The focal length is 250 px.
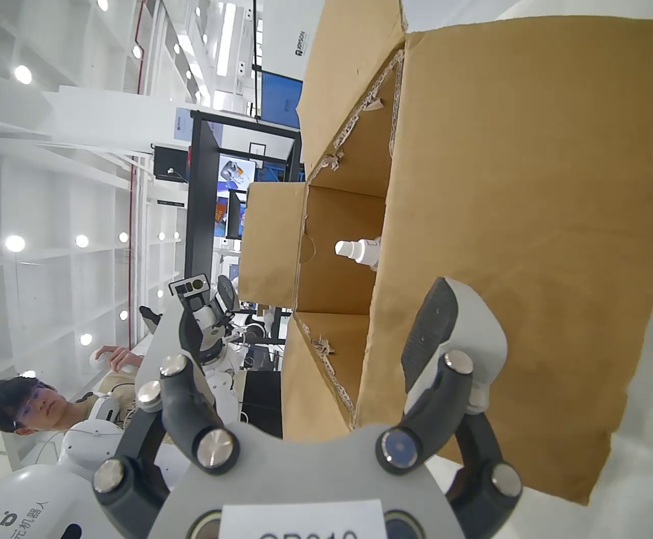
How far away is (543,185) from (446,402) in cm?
10.8

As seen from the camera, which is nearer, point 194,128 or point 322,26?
point 322,26

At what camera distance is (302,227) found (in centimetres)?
44.4

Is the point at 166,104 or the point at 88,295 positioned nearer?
the point at 166,104

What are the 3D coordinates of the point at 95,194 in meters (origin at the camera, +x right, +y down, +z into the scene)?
(-3.643, -1.155, 3.835)

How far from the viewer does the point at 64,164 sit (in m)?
3.178

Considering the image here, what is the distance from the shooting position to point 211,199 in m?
0.997

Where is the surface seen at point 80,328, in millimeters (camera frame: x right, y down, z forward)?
(-3714, 972, 3666)

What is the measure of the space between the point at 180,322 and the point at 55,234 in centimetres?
485.2

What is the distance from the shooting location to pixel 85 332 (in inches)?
148.28

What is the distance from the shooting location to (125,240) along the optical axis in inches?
177.66

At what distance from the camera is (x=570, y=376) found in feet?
0.343

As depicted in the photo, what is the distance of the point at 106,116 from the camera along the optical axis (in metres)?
2.654

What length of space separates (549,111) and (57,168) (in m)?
4.893

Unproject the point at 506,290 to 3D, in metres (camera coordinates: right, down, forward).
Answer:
(0.089, 0.012, 0.116)

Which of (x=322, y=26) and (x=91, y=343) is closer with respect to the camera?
(x=322, y=26)

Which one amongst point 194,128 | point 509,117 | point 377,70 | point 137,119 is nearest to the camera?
point 509,117

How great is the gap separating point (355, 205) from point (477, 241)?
0.350 m

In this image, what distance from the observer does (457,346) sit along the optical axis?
7.5cm

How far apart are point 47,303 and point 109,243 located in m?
1.392

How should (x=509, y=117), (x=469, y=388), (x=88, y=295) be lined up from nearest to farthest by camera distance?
(x=469, y=388)
(x=509, y=117)
(x=88, y=295)

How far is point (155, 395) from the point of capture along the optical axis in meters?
0.073

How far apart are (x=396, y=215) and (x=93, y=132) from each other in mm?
3985
